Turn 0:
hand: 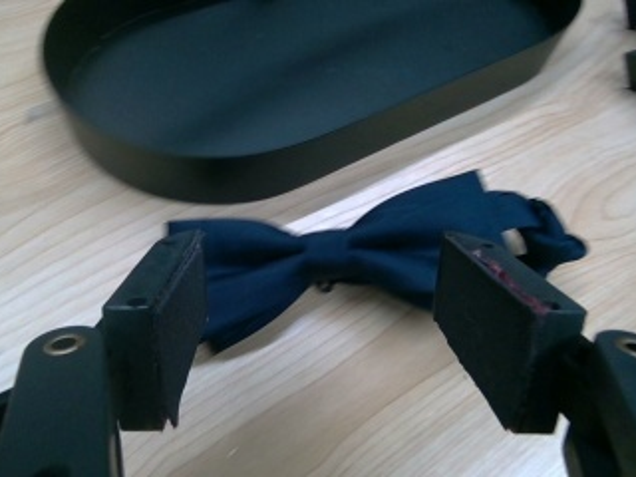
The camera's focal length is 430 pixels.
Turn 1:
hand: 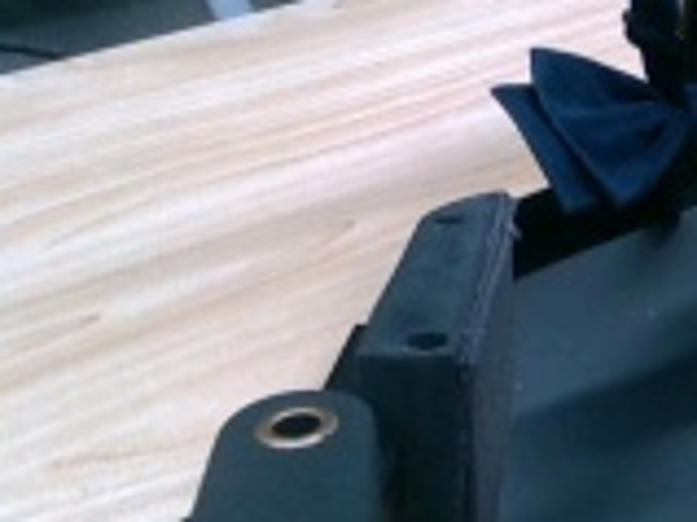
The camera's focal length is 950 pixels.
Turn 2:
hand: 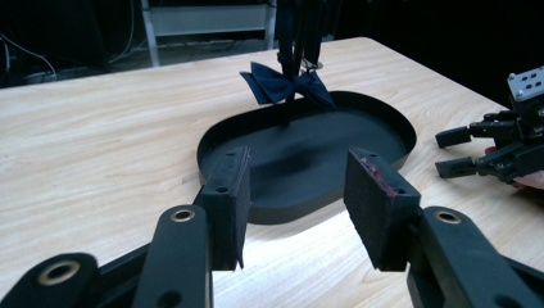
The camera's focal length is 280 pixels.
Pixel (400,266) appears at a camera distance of 7.8 centimetres.
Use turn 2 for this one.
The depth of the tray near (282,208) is 26.2 centimetres.
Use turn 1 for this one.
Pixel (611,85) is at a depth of 26.3 centimetres.
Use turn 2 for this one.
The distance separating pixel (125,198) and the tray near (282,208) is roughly 16.2 centimetres.
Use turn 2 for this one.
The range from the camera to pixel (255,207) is 25.9 centimetres.
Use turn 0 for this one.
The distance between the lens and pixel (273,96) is 21.6 centimetres.
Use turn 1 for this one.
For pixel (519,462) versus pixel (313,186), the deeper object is pixel (313,186).
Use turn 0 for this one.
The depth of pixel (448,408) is 14.8 centimetres.
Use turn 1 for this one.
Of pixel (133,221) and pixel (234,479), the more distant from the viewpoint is pixel (133,221).
